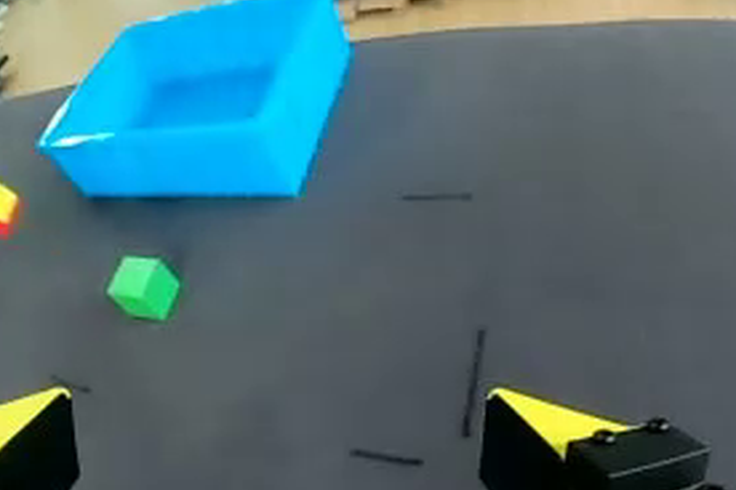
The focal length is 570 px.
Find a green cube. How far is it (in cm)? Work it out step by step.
Pixel: (145, 283)
Endpoints: (114, 272), (174, 302)
Size in the image = sqrt((174 - 114)^2 + (302 - 272)^2) = 67 px
True size ≈ 4.5 cm
Distance from the camera = focal length * true size / size in the image = 570 * 4.5 / 67 = 38.3 cm
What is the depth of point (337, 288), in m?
0.330
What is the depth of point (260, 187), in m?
0.393
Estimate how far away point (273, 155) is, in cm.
36.0
